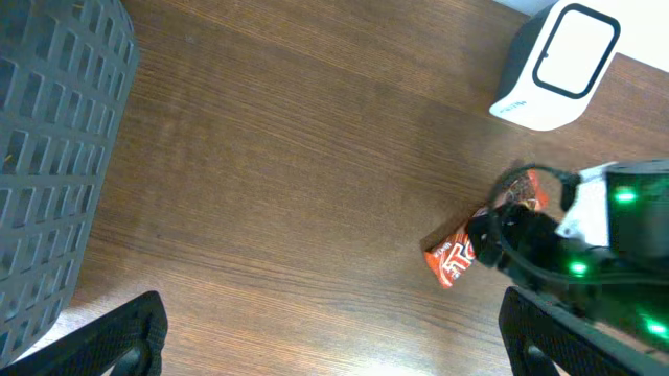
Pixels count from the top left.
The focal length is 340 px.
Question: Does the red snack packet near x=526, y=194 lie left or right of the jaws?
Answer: right

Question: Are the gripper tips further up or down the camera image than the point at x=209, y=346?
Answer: up

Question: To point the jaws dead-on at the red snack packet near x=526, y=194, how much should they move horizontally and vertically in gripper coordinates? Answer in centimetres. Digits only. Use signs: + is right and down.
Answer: [24.2, 12.3]

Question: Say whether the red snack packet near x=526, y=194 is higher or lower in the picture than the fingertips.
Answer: higher

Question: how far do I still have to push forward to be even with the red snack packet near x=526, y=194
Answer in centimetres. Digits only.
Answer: 31.3

